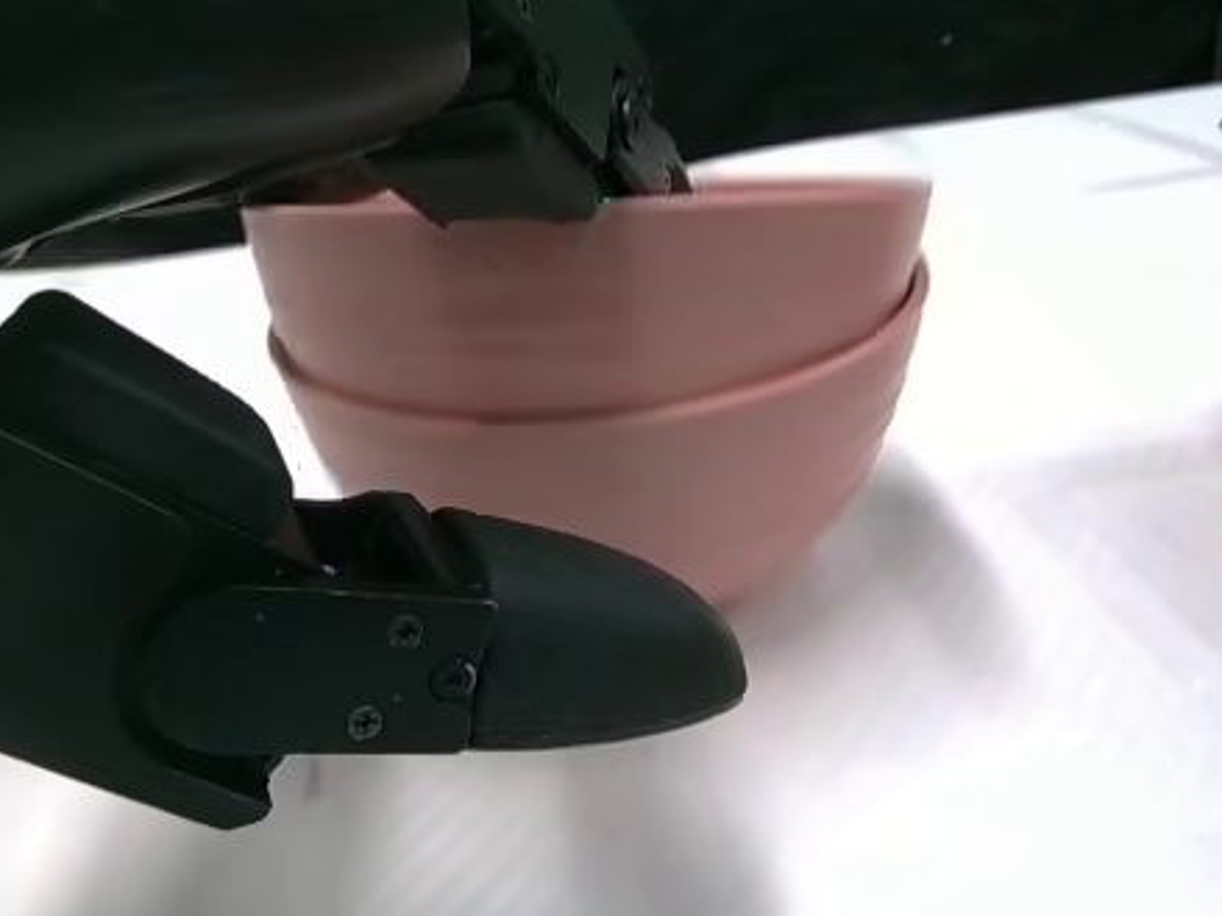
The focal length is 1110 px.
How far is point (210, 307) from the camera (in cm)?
41.3
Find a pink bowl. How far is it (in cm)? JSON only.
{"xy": [663, 299], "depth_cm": 14.3}
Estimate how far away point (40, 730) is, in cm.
8.8
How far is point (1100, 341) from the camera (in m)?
0.292
